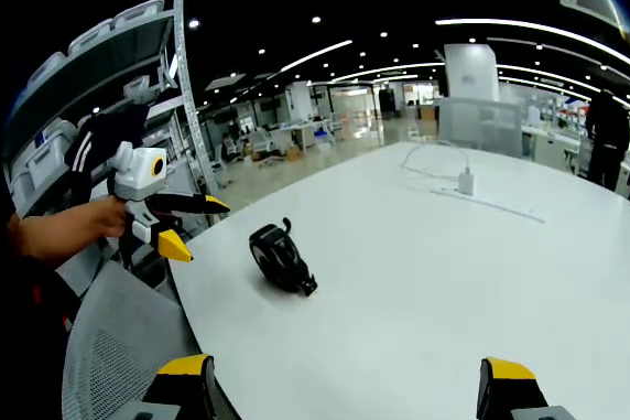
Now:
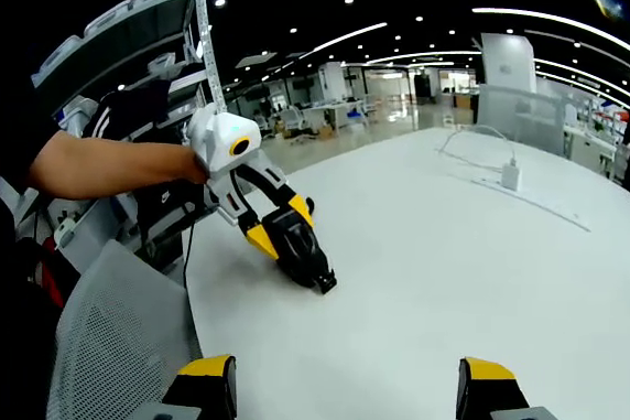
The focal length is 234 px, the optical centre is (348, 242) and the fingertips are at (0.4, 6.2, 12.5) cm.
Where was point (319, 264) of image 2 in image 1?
[302, 271]
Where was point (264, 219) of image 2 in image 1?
[252, 236]
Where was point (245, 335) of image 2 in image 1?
[238, 342]
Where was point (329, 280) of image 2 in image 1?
[311, 284]
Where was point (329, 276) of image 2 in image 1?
[310, 281]
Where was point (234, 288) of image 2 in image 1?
[225, 298]
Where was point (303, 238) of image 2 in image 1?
[287, 250]
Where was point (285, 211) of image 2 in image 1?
[270, 228]
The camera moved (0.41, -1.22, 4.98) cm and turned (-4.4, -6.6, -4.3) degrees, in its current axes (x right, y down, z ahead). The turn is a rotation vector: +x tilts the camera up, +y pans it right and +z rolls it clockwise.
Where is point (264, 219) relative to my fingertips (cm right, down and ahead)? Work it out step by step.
In image 1: (252, 236)
Lens distortion: too large to triangulate
Depth by eye ≈ 26.5 cm
Right of the camera ≈ -9.9 cm
Down from the camera ≈ -2.7 cm
Offset = (right, down, depth) - fingertips = (-9.9, -2.7, 26.5) - (0.4, 6.2, 12.5) = (-10.3, -8.9, 14.0) cm
Between the fingers? no
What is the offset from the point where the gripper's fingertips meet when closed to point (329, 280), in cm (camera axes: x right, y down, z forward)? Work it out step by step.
In image 1: (311, 284)
Lens distortion: too large to triangulate
Depth by eye ≈ 26.8 cm
Right of the camera = (x - centre x) * depth / focal length = (329 - 348) * 26.8 / 234 = -2.2 cm
Down from the camera = (y - centre y) * depth / focal length = (280 - 242) * 26.8 / 234 = 4.4 cm
Offset = (right, down, depth) - fingertips = (-2.2, 4.4, 26.8) - (0.4, 6.2, 12.5) = (-2.6, -1.8, 14.3) cm
Between the fingers? no
